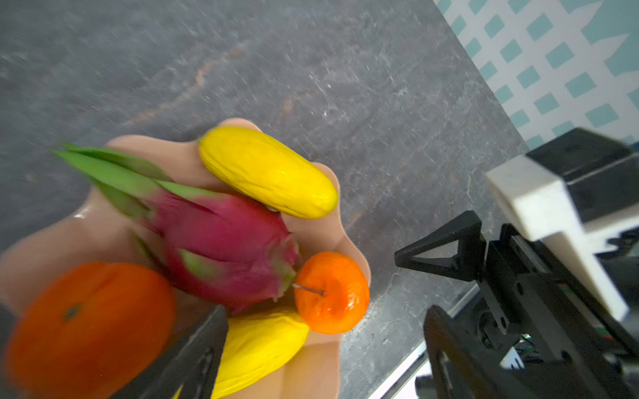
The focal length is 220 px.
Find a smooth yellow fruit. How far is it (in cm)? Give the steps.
Position in the image: (245, 157)
Endpoints: (202, 138), (336, 204)
Apparent span = √((336 − 202)² + (204 − 138)²) = 149 px
Actual span ≈ 12.2 cm
Depth = focal length × actual span ÷ apparent span = 220 × 12.2 ÷ 149 = 18.0 cm
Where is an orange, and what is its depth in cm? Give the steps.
Position in the image: (331, 312)
Endpoints: (294, 293), (369, 293)
Apparent span = 369 − 294 = 75 px
Actual span ≈ 6.2 cm
Depth = focal length × actual span ÷ apparent span = 220 × 6.2 ÷ 75 = 18.2 cm
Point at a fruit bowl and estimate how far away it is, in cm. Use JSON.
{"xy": [92, 236], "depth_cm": 17.5}
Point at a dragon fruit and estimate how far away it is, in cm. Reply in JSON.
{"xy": [229, 244], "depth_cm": 16.0}
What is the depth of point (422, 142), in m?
0.36
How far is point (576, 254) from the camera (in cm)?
11.0
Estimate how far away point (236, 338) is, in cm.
16.9
